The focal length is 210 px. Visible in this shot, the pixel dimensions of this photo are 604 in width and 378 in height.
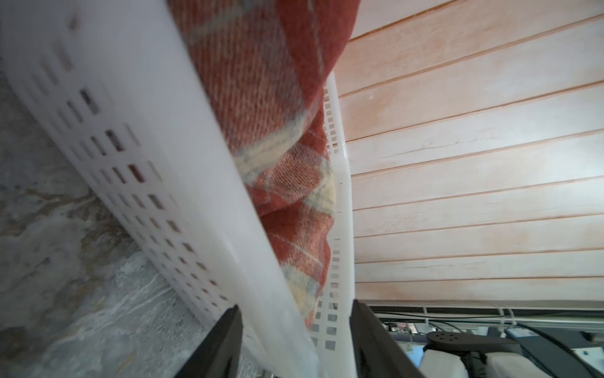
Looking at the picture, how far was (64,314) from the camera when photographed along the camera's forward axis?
0.298 ft

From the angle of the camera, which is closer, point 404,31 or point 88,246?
point 88,246

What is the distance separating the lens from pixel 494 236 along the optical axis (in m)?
0.417

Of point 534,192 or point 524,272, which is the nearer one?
point 534,192

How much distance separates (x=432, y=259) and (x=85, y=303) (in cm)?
56.1

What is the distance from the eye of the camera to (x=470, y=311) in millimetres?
513

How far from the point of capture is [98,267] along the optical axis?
10.5 centimetres

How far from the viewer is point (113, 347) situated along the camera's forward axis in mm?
106

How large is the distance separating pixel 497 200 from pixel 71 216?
0.543 meters

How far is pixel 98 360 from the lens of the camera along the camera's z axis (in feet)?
0.328

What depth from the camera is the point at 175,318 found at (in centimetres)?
14.1

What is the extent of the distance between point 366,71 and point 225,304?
0.333m

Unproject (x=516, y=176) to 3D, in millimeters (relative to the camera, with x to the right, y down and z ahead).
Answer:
(367, -26, 352)

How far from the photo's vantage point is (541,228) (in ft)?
1.282

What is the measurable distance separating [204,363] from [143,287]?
87 mm

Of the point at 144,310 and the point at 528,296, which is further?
the point at 528,296

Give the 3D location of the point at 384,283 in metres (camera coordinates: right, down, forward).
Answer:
(0.228, 0.220, 0.548)
